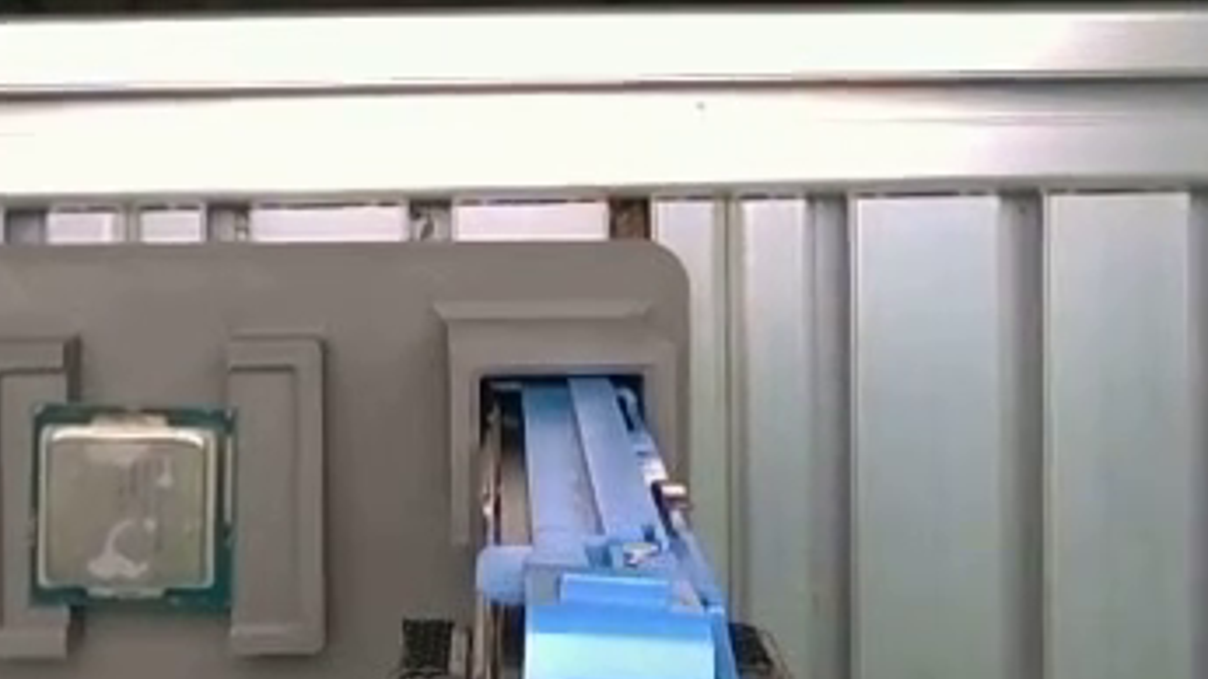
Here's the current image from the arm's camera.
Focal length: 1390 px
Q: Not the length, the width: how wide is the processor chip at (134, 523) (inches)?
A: I'd say 1.4 in.
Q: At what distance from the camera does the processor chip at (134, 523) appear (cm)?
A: 25.5 cm or so.
